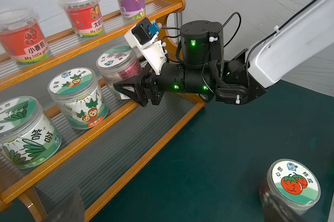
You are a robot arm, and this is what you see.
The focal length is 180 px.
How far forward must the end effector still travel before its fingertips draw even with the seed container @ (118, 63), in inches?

11.0

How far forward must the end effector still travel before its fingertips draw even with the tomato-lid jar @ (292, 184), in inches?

6.6

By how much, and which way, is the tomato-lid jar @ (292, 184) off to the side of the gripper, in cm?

21.4 to the right

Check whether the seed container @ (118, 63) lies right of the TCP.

No

